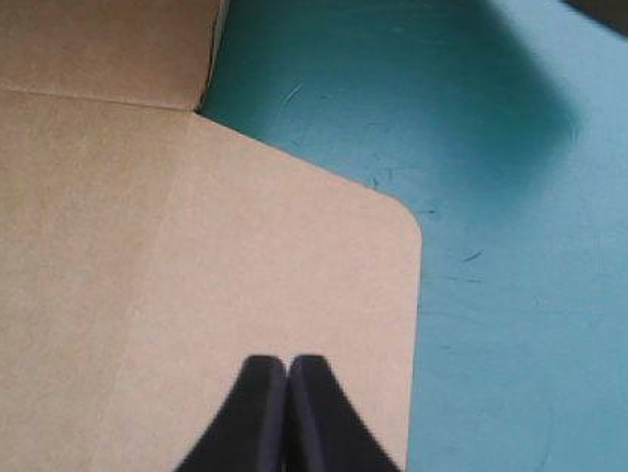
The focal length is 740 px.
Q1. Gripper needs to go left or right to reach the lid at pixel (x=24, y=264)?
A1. left

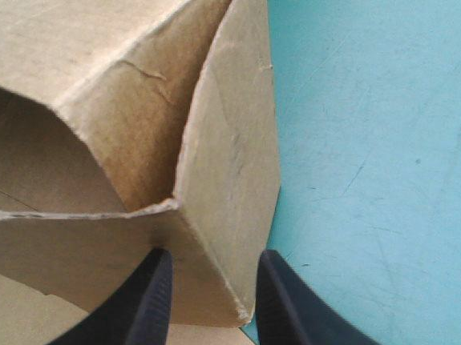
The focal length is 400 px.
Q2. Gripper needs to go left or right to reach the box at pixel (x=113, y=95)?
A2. left

